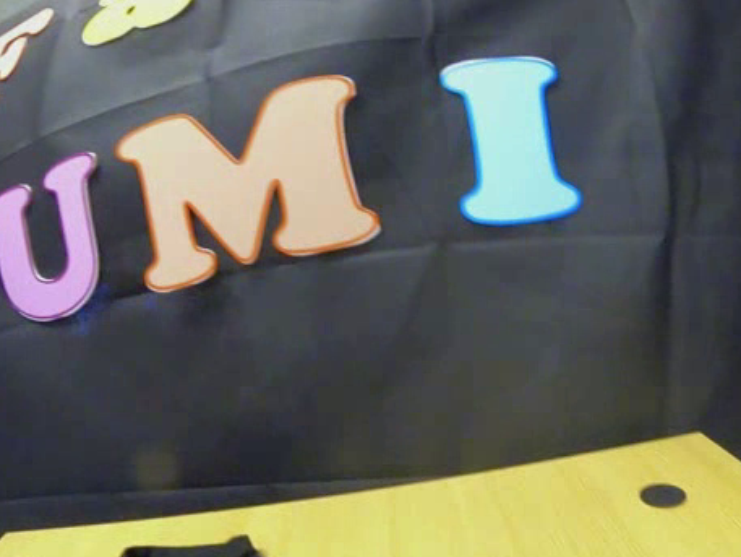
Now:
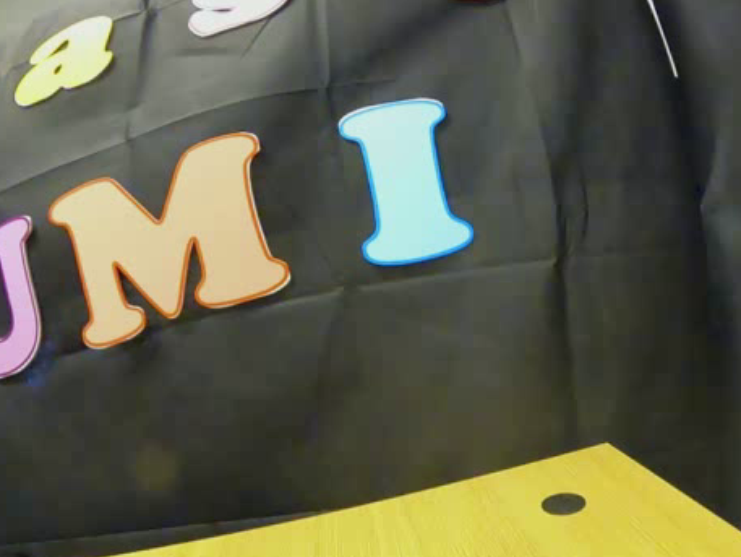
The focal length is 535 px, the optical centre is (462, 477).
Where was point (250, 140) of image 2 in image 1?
[345, 83]
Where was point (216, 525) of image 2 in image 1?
[273, 488]
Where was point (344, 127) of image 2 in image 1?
[447, 78]
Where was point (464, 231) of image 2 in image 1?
[571, 195]
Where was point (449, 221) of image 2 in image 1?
[556, 184]
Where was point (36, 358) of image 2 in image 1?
[91, 300]
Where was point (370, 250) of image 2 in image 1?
[469, 207]
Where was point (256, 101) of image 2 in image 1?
[352, 45]
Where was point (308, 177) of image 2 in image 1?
[406, 127]
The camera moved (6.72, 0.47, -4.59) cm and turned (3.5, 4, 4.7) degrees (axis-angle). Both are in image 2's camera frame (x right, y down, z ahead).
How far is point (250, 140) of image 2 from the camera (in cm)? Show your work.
Same point in image 1: (345, 83)
Lens distortion: too large to triangulate
Depth ≈ 60.4 cm
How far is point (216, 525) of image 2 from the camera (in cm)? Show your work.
Same point in image 1: (273, 488)
Lens distortion: too large to triangulate
Depth ≈ 85.5 cm
